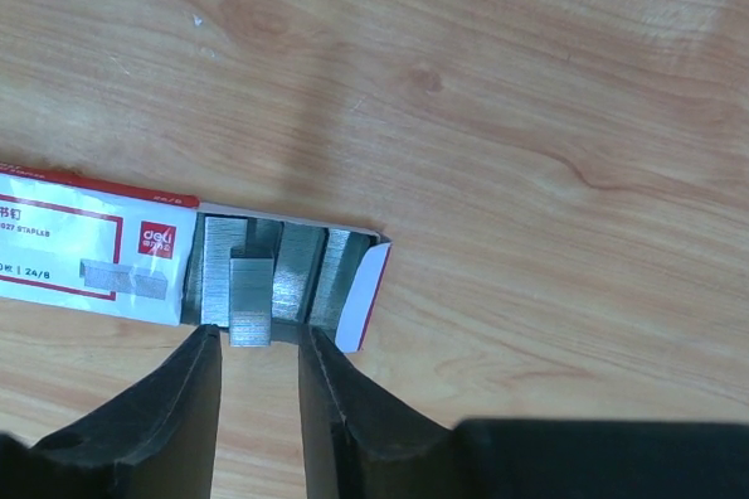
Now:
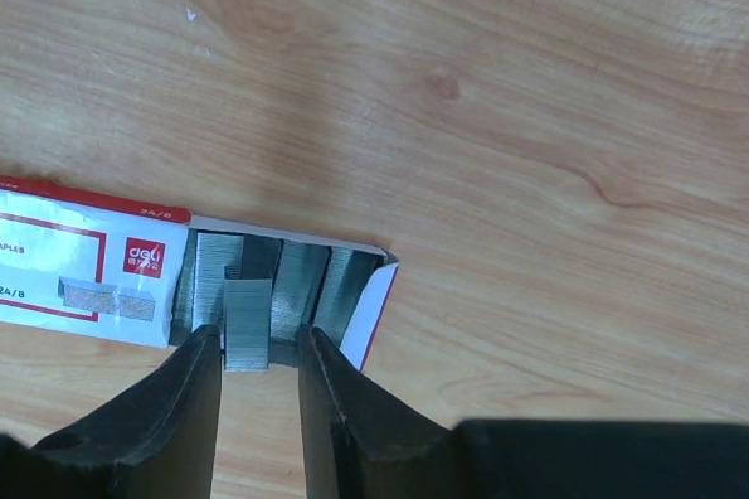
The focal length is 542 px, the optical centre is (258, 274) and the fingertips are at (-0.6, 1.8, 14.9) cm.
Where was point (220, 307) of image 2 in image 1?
[226, 286]
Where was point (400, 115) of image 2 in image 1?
[389, 106]
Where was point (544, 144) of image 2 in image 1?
[523, 131]
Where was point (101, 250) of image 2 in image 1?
[118, 233]
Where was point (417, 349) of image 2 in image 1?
[413, 329]
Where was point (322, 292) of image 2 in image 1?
[321, 272]
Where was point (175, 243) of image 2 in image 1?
[185, 226]
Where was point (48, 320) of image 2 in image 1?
[70, 300]
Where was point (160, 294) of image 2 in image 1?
[172, 274]
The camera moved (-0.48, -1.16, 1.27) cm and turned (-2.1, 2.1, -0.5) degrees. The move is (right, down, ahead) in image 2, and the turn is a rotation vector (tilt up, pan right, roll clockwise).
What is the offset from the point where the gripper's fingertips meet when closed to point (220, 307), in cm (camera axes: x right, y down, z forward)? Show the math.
In image 1: (226, 286)
Lens distortion: small
Corrected for the turn = (226, 286) rotated by (2.1, -2.1, 0.5) degrees = (206, 266)
Disparity in y = 266 - 307 = -41 px
Pixels from centre = 266 - 274 = -8 px
Depth = (focal length * move down - pixels from centre * move ahead) / disparity = (542 * (-1.16) - (-8) * 1.27) / (-41) = (-628.72 - (-10.16)) / (-41) = -618.56 / (-41) = 15.1 cm
Right of the camera = (x - centre x) * depth / focal length = (220 - 258) * 15.1 / 542 = -1.1 cm
Down from the camera = (y - centre y) * depth / focal length = (307 - 274) * 15.1 / 542 = 0.9 cm
From the fingertips = (right, down, depth) - fingertips = (-1.1, 0.9, 15.1) - (-0.6, 1.8, 14.9) = (-0.5, -0.9, 0.2) cm
Between the fingers? maybe
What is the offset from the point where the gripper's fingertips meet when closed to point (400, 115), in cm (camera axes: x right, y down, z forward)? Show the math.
In image 1: (389, 106)
Lens distortion: small
Corrected for the turn = (389, 106) rotated by (2.1, -2.1, 0.5) degrees = (371, 87)
Disparity in x = 371 - 400 = -29 px
Pixels from centre = 371 - 258 = 113 px
Depth = (focal length * move right - pixels from centre * move ahead) / disparity = (542 * (-0.48) - 113 * 1.27) / (-29) = (-260.16 - 143.51) / (-29) = -403.67 / (-29) = 13.9 cm
Right of the camera = (x - centre x) * depth / focal length = (400 - 258) * 13.9 / 542 = 3.6 cm
Down from the camera = (y - centre y) * depth / focal length = (115 - 274) * 13.9 / 542 = -4.1 cm
From the fingertips = (right, down, depth) - fingertips = (3.6, -4.1, 13.9) - (-0.6, 1.8, 14.9) = (4.2, -5.9, -1.0) cm
Between the fingers? no
